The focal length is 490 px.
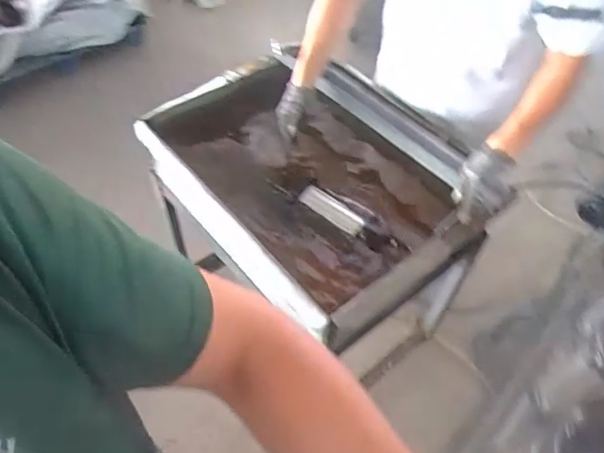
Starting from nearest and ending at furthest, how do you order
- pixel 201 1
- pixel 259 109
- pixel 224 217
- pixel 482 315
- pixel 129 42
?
pixel 224 217 < pixel 259 109 < pixel 482 315 < pixel 129 42 < pixel 201 1

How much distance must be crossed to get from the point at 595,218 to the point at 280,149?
0.721 meters

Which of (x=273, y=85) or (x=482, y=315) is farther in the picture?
(x=482, y=315)

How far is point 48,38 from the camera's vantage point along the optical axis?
2051 mm

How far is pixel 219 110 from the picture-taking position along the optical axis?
51.98 inches

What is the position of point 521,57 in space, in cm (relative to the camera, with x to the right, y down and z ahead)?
(47.5, -36.7, 107.1)

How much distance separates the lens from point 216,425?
149.3 cm

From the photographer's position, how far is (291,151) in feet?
4.033

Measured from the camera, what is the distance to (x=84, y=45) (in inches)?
83.42

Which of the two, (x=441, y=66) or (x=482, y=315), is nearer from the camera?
(x=441, y=66)

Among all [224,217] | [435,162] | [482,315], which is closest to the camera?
[224,217]

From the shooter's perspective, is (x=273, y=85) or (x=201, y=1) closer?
(x=273, y=85)

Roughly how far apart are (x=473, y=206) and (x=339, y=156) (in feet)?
1.328

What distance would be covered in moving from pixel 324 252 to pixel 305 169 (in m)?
0.250

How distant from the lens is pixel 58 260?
0.878 feet

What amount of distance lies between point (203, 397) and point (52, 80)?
5.285 feet

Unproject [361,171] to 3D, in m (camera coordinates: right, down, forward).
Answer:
(0.151, -0.140, 1.251)

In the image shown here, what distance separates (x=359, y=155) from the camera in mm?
1340

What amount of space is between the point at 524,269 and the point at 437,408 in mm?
1119

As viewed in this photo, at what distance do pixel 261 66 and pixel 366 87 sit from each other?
0.291 meters

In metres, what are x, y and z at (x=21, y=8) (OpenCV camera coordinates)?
(-1.118, -0.872, 1.973)

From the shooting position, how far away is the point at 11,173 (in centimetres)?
25.6

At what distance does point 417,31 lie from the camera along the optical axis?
1270mm
